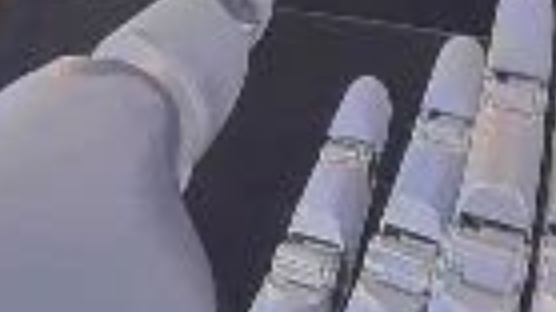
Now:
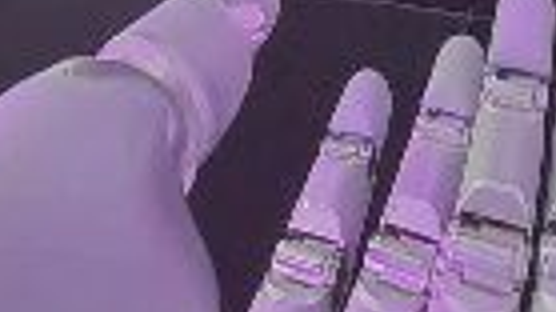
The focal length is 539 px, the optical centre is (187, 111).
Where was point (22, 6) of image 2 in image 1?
[65, 31]
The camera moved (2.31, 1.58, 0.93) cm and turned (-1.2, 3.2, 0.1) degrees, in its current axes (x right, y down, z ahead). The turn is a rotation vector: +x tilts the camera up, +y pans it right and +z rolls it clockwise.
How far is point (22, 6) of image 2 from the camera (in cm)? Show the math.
In image 1: (65, 31)
Lens distortion: too large to triangulate
Estimated depth ≈ 96.6 cm
